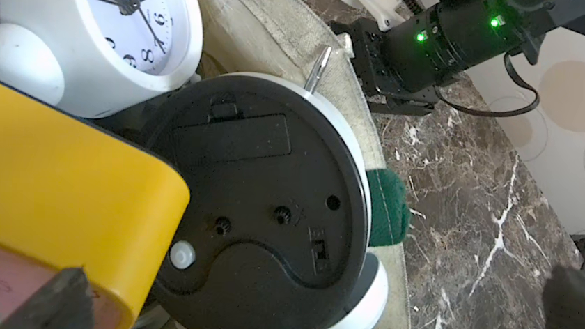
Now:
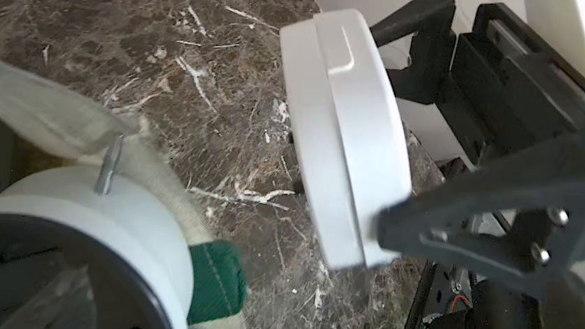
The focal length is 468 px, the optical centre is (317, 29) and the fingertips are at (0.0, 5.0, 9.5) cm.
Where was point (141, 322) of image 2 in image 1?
[339, 189]
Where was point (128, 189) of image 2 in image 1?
[325, 101]
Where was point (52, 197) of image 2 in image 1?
[279, 79]
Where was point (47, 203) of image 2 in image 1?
[278, 80]
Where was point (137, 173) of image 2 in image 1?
[331, 91]
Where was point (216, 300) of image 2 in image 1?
[382, 227]
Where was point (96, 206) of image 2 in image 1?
[309, 94]
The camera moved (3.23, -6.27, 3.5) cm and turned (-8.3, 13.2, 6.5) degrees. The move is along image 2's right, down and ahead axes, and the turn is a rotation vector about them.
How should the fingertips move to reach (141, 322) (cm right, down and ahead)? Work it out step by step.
In image 1: (339, 189)
Lens distortion: small
Corrected for the turn = (339, 189) rotated by (8.3, -13.2, -6.5) degrees = (245, 120)
Disparity in y = 120 - 322 = -202 px
Pixels from centre = 120 - 29 = 91 px
Depth = (focal length * move down - pixels from centre * move ahead) / disparity = (468 * (-6.27) - 91 * 3.5) / (-202) = (-2934.36 - 318.5) / (-202) = -3252.86 / (-202) = 16.1 cm
Right of the camera ~ -6.1 cm
Down from the camera ~ 9.5 cm
From the fingertips = (right, down, depth) - fingertips = (-6.1, 9.5, 16.1) - (0.0, 5.0, 9.5) = (-6.1, 4.5, 6.6) cm
Between the fingers? no
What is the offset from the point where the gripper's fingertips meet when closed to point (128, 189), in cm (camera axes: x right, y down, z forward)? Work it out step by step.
In image 1: (325, 101)
Lens distortion: small
Corrected for the turn = (325, 101) rotated by (8.3, -13.2, -6.5) degrees = (221, 38)
Disparity in y = 38 - 189 = -151 px
Pixels from centre = 38 - 29 = 9 px
Depth = (focal length * move down - pixels from centre * move ahead) / disparity = (468 * (-6.27) - 9 * 3.5) / (-151) = (-2934.36 - 31.5) / (-151) = -2965.86 / (-151) = 19.6 cm
Right of the camera ~ -7.9 cm
Down from the camera ~ 6.3 cm
From the fingertips = (right, down, depth) - fingertips = (-7.9, 6.3, 19.6) - (0.0, 5.0, 9.5) = (-7.9, 1.3, 10.1) cm
Between the fingers? no
